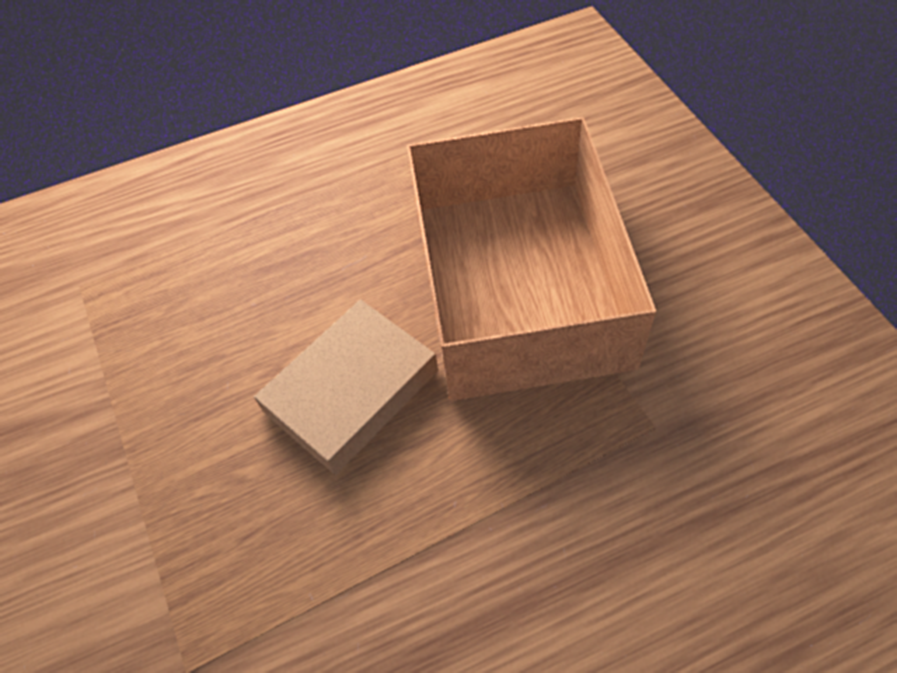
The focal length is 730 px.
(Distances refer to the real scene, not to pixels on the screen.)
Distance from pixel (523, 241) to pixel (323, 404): 0.259 metres
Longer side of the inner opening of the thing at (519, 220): 0.220 metres
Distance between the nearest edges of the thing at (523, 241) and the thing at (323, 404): 0.005 metres
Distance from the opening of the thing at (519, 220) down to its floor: 0.088 metres
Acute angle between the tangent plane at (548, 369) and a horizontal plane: 90 degrees
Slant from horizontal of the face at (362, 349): 0 degrees
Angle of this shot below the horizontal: 57 degrees
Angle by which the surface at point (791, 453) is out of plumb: 90 degrees
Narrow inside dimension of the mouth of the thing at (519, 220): 0.163 metres
